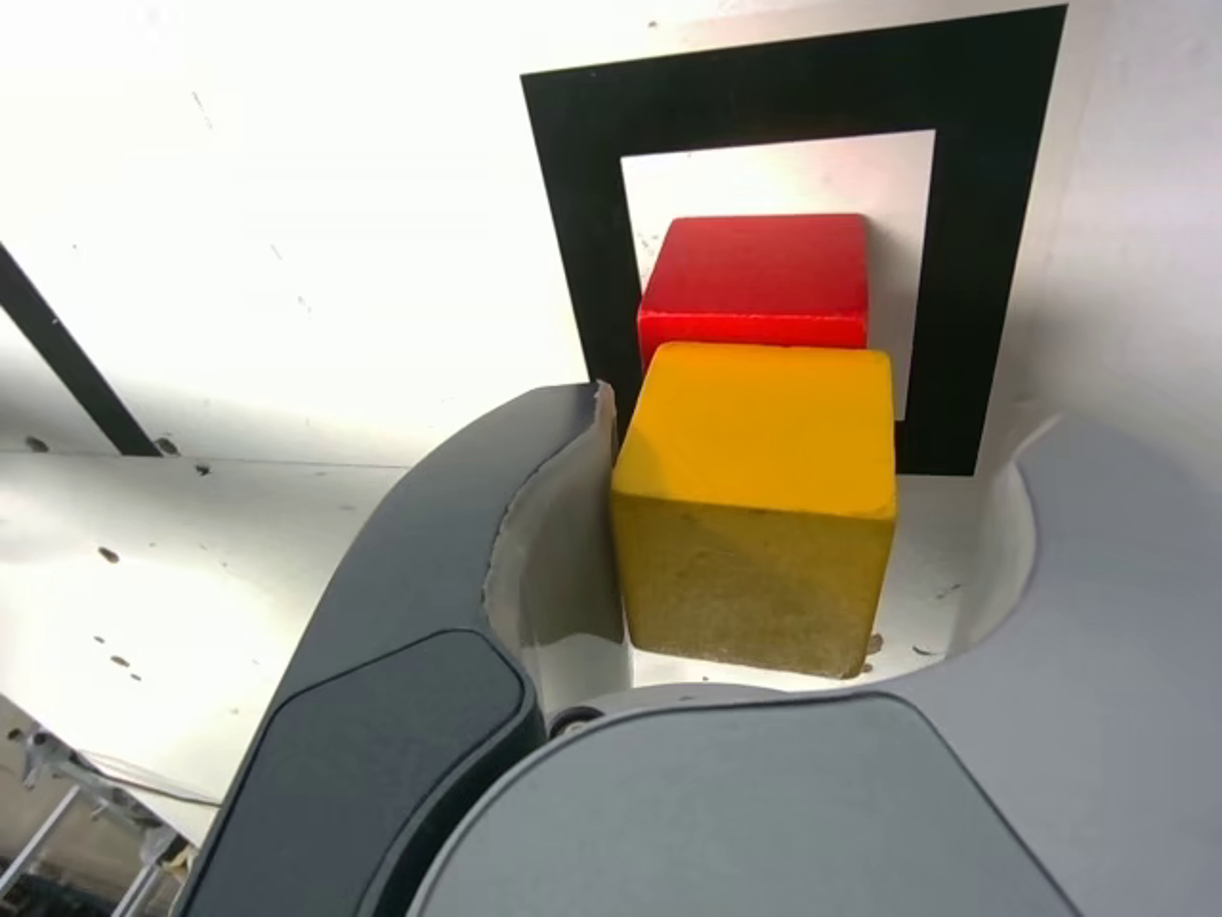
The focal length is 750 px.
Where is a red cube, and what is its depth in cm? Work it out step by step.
Pixel: (755, 287)
Opposite edges: (642, 294), (867, 281)
Span in the image = √((867 − 642)² + (294 − 281)²) = 225 px
Real span ≈ 4.0 cm
Depth = focal length × real span ÷ span in the image = 750 × 4.0 ÷ 225 = 13.3 cm
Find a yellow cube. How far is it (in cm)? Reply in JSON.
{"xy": [764, 488], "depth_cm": 10.4}
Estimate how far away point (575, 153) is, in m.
0.158
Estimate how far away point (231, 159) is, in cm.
17.8
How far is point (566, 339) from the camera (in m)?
0.191
